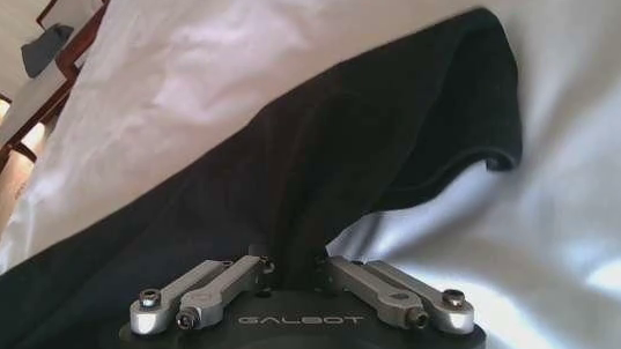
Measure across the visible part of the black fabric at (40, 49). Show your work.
Actual span ≈ 44.9 cm
Opposite edges: (24, 65), (65, 25)
Apparent span = sqrt((65 - 24)^2 + (65 - 25)^2) = 57 px
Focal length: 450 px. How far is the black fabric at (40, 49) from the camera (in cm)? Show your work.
Distance = focal length * actual span / apparent span = 450 * 44.9 / 57 = 354.5 cm
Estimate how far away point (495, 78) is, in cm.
19.9
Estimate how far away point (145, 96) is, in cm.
53.3
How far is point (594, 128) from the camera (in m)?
0.163
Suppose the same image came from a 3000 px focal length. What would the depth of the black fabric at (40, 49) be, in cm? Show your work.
Distance = focal length * actual span / apparent span = 3000 * 44.9 / 57 = 2363.2 cm
